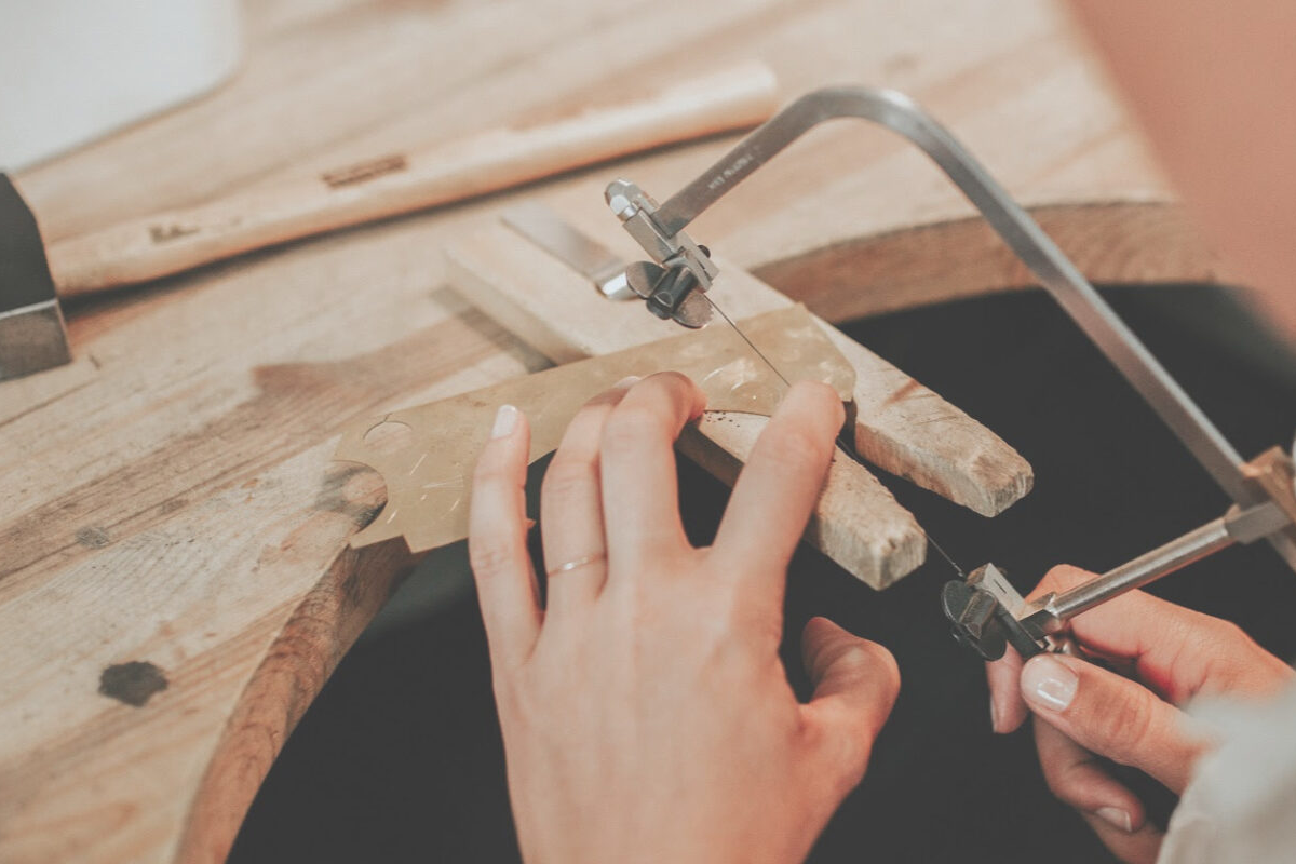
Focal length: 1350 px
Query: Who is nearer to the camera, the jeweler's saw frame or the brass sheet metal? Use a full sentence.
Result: Of the jeweler's saw frame and the brass sheet metal, the lower depth value goes to the jeweler's saw frame.
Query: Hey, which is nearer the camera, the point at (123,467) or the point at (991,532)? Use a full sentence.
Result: Looking at the point at (123,467) and the point at (991,532), the camera sits closer to the point at (123,467).
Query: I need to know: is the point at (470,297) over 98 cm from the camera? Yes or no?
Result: No
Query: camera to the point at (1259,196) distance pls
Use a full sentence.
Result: The camera is separated from the point at (1259,196) by 38.4 cm.
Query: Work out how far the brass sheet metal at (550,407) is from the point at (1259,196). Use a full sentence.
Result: The Euclidean distance from the brass sheet metal at (550,407) to the point at (1259,196) measures 21.7 cm.
